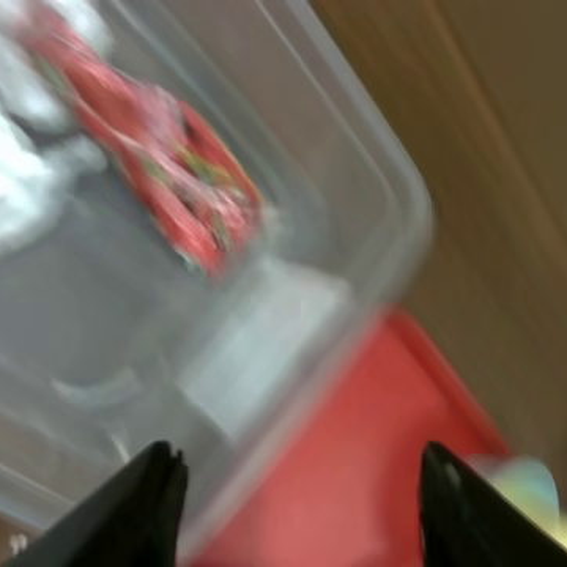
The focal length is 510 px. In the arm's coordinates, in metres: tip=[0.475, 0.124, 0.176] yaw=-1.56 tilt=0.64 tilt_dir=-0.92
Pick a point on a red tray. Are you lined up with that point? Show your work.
Red tray: at (326, 514)
Spot straight below the gripper: (109, 320)
Gap right in the image: about 0.138 m
Gap up in the image: about -0.146 m
Image right, in the arm's axes = (cos(yaw), sin(yaw)) = (cos(-1.56), sin(-1.56)) = (0.011, -1.000)
Image up, in the arm's axes = (-sin(yaw), cos(yaw)) = (1.000, 0.011)
Move = gap right * image right + gap up * image up = 0.138 * (0.011, -1.000) + (-0.146) * (1.000, 0.011) = (-0.144, -0.140) m
Target = tip + move = (0.475, 0.124) + (-0.144, -0.140) = (0.331, -0.016) m
Length of the move = sqrt((-0.144)^2 + (-0.140)^2) = 0.201 m
Lined up (within 0.02 m)? 0.201 >= 0.02, so no
